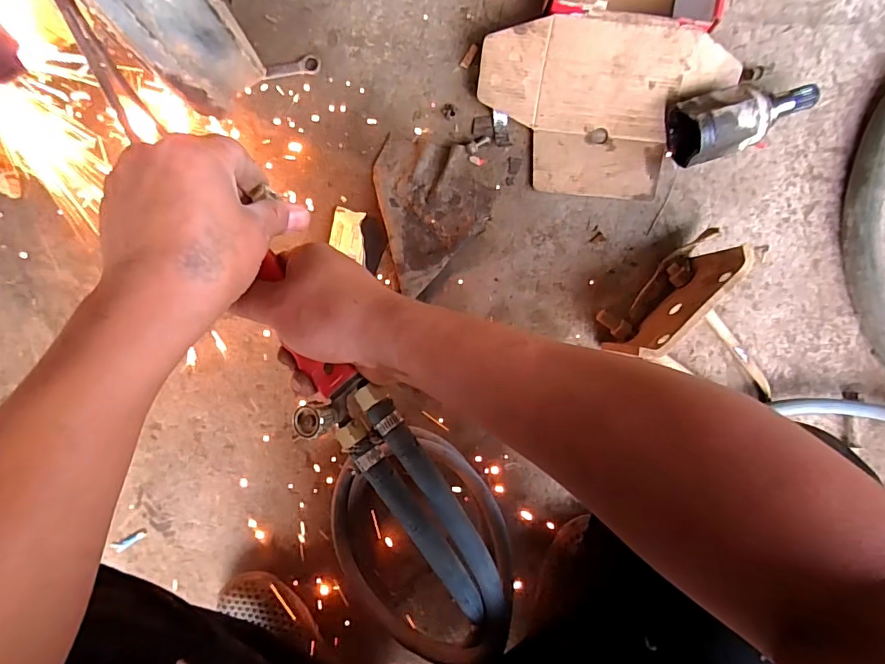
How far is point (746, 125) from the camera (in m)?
0.536
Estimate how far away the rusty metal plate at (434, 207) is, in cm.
61.0
